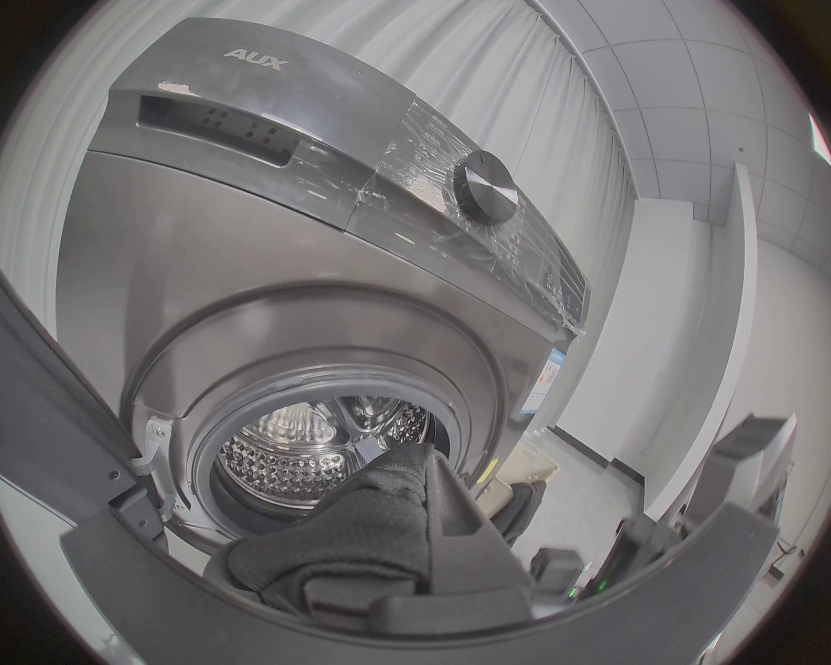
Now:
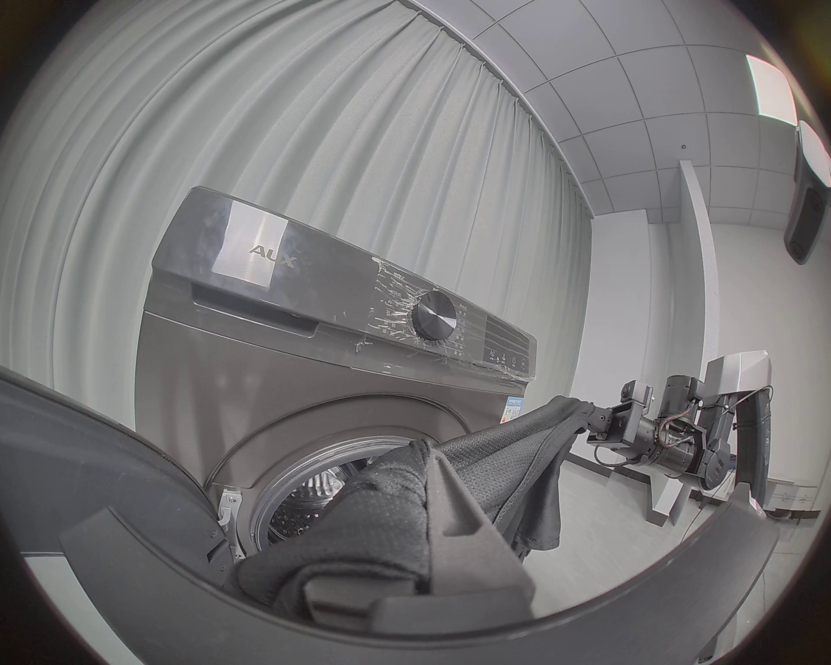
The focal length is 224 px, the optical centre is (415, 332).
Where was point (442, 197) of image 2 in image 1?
[484, 131]
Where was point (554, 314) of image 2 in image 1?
hidden
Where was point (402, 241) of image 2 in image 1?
hidden
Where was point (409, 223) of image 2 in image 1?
hidden
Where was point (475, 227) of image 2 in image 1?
[517, 171]
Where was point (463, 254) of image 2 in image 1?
hidden
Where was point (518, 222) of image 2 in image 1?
[563, 179]
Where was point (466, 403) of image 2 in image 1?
[507, 342]
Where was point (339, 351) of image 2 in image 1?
[327, 197]
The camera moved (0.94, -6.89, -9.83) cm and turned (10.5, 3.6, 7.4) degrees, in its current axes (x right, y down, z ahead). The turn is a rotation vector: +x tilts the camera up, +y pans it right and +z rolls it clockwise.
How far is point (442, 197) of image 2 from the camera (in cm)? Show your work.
In image 1: (484, 131)
Lens distortion: too large to triangulate
Estimated depth ≈ 93.2 cm
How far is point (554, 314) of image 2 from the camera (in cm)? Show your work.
In image 1: hidden, so can't triangulate
Estimated depth ≈ 161.1 cm
